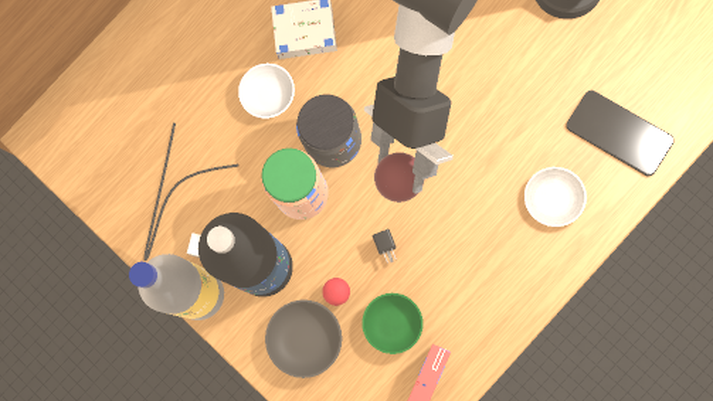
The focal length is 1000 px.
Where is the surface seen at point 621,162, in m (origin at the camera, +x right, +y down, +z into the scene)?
(0.379, -0.055, 1.459)

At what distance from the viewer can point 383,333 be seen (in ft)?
4.716

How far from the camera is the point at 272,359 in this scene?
4.657ft

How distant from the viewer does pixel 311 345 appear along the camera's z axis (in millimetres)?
1442

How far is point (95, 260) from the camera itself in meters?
2.448

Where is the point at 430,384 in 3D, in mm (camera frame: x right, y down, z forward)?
(99, 248, 1353)

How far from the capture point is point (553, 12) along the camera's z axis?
1483mm

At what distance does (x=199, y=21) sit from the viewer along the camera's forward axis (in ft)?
5.065

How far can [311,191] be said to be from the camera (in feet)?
4.429

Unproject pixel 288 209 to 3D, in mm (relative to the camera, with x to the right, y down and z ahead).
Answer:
(-94, 12, 1380)

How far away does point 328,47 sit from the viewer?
149.7 centimetres

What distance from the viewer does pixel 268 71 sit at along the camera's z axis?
4.947 feet
